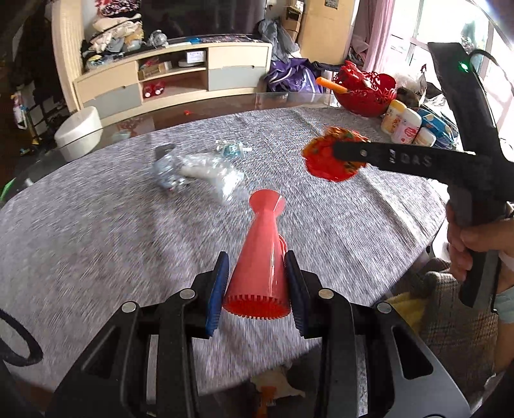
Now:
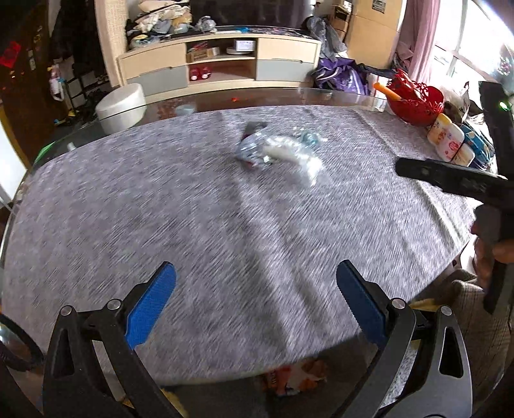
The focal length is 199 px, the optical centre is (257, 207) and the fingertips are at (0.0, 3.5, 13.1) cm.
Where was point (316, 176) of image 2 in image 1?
[234, 192]
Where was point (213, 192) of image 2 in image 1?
[133, 222]
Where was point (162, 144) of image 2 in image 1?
[96, 176]
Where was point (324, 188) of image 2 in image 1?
[245, 204]
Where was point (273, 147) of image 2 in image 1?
[190, 166]
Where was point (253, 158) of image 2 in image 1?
[170, 182]
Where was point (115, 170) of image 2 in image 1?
[59, 207]
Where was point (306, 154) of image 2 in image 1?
[224, 169]
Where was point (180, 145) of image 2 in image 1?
[111, 175]
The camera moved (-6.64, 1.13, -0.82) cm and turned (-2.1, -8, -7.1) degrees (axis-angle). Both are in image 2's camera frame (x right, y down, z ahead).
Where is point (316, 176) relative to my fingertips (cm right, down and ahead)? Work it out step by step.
Match in image 1: (234, 192)
Lens distortion: small
Without the rotation = (234, 192) rotated by (2.1, 8, 7.1) degrees = (264, 184)
Parallax in x = 264 − 316 = -52 px
Pixels from centre = 264 − 257 = 7 px
Depth = (focal length × move right − pixels from centre × move ahead) ÷ parallax = (199 × (-6.64) − 7 × (-0.82)) ÷ (-52) = (-1321.36 − (-5.74)) ÷ (-52) = -1315.62 ÷ (-52) = 25.3 cm
Right of the camera ≈ 7.8 cm
Down from the camera ≈ -4.0 cm
Offset = (right, down, depth) − fingertips = (7.8, -4.0, 25.3) − (0.0, 3.5, 13.1) = (7.8, -7.5, 12.2) cm
Would the fingertips close on that exact spot? no
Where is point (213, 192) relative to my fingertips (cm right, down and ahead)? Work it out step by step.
Match in image 1: (133, 222)
Lens distortion: too large to triangulate
Estimated depth ≈ 23.0 cm
Right of the camera = (x − centre x) × depth ÷ focal length = (213 − 257) × 23.0 ÷ 199 = -5.1 cm
Down from the camera = (y − centre y) × depth ÷ focal length = (192 − 207) × 23.0 ÷ 199 = -1.7 cm
Offset = (right, down, depth) − fingertips = (-5.1, -1.7, 23.0) − (0.0, 3.5, 13.1) = (-5.1, -5.2, 9.9) cm
Would the fingertips close on that exact spot? no
